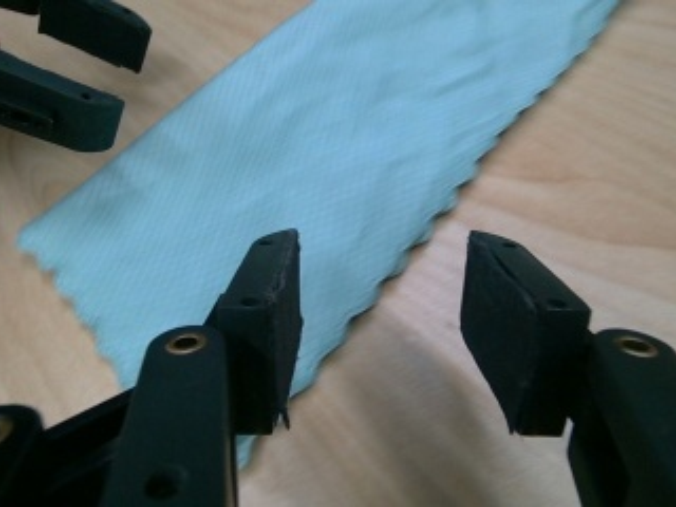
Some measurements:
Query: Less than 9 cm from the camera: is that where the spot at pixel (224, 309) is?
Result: Yes
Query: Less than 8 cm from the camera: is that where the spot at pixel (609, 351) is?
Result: Yes
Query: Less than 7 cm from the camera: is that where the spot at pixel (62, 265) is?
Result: No
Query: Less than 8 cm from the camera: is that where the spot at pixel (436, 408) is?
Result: No
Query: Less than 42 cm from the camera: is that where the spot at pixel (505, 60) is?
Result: Yes
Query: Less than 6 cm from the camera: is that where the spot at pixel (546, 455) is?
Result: No
